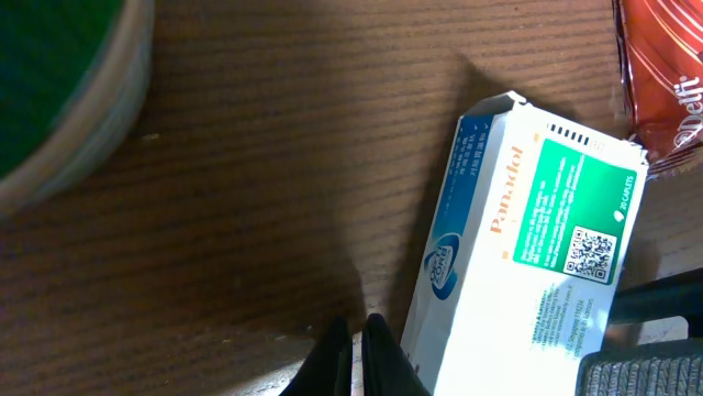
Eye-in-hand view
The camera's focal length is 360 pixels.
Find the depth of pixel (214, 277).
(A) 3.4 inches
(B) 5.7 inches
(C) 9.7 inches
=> (A)
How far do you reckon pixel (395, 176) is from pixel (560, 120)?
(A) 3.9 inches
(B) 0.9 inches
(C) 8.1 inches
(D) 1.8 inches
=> (D)
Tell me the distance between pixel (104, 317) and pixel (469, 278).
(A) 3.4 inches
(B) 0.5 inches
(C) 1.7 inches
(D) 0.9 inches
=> (A)
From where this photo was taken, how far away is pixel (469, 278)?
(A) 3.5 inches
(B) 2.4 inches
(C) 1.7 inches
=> (A)
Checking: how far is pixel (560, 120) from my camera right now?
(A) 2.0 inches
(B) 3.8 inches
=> (B)
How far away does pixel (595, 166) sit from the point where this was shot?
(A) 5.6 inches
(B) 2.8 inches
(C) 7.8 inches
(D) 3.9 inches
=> (D)
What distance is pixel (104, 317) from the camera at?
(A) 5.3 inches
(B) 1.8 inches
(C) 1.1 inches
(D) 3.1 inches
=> (D)
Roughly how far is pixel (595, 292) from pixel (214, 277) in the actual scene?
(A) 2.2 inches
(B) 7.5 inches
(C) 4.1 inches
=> (C)
